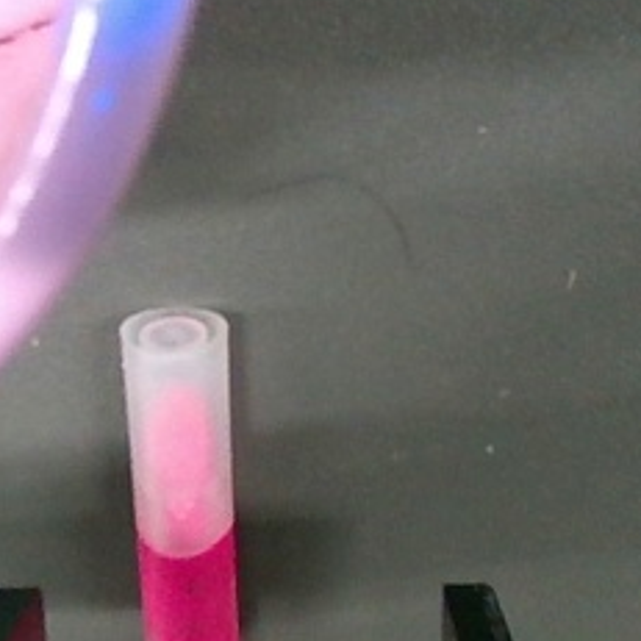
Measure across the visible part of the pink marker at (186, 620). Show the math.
True size ≈ 1.5 cm
Edges: (146, 622), (238, 618)
Size in the image = √((238 − 146)² + (622 − 618)²) = 92 px
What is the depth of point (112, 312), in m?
0.159
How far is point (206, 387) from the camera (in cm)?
15.6
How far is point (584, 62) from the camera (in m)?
0.145
